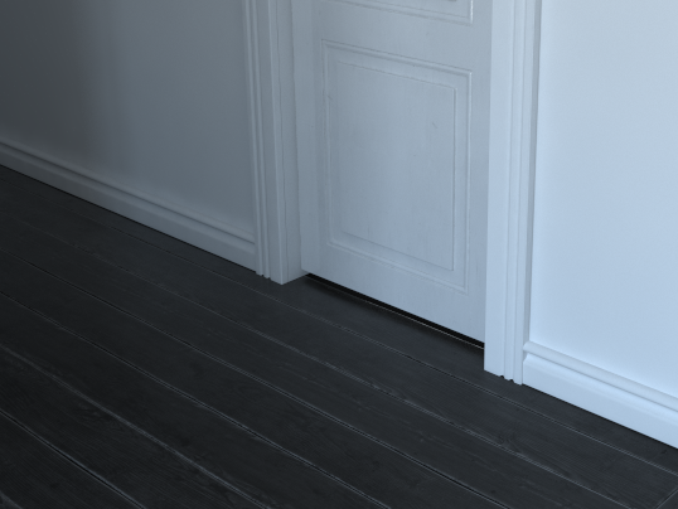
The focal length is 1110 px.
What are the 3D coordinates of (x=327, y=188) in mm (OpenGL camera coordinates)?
(-34, 197, -3301)

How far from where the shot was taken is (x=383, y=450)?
8.54 ft

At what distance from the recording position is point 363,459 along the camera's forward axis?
257 cm

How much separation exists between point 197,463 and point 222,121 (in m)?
1.26

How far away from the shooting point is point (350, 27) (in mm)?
3022

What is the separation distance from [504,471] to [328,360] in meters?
0.67

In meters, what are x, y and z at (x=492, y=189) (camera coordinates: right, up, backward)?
(0.38, 0.16, -2.72)

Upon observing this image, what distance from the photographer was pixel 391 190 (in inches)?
122

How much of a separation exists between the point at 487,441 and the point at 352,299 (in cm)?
85

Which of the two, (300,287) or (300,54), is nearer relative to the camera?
(300,54)

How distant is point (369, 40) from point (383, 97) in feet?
0.52

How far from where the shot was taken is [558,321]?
273cm

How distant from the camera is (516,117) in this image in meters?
2.59

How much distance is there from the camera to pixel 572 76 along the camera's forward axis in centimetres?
247

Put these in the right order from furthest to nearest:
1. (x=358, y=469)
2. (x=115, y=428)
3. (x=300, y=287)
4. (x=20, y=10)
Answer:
(x=20, y=10)
(x=300, y=287)
(x=115, y=428)
(x=358, y=469)

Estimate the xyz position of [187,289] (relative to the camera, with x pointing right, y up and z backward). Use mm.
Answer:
(-458, -102, -3447)

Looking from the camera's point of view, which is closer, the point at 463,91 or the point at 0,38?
the point at 463,91

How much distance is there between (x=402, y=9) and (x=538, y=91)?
50cm

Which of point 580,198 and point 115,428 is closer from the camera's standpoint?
point 580,198

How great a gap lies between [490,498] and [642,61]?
1.00 m

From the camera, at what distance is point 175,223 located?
380 centimetres

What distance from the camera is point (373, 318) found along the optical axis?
10.6 feet

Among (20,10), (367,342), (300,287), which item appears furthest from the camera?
(20,10)
